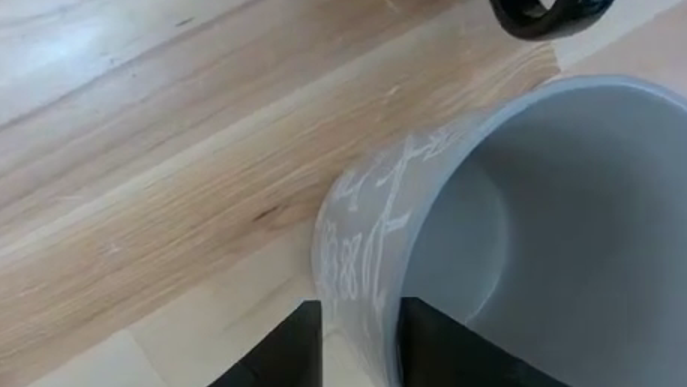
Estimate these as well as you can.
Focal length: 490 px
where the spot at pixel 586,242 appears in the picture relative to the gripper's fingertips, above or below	above
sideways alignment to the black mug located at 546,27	right by 6.4 cm
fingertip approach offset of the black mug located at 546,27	7.1 cm
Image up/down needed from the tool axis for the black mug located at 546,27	up
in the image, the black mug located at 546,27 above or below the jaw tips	above
